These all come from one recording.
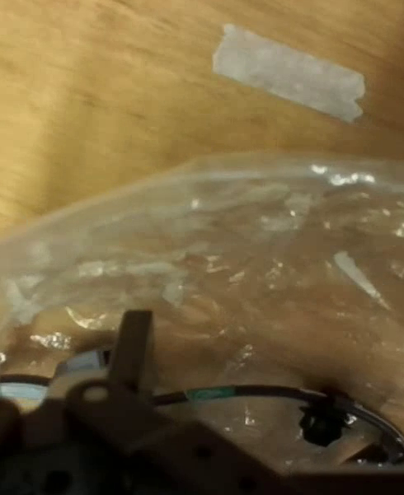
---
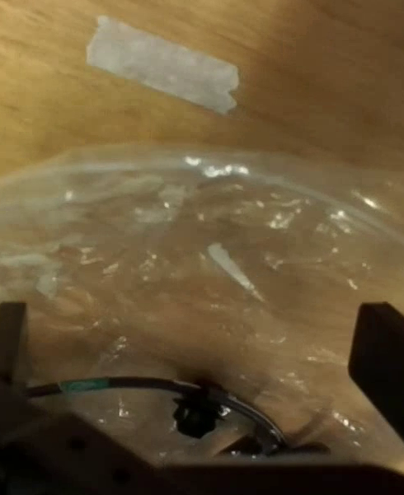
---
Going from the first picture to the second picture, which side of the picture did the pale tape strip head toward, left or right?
left
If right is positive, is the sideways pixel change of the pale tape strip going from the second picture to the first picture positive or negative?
positive
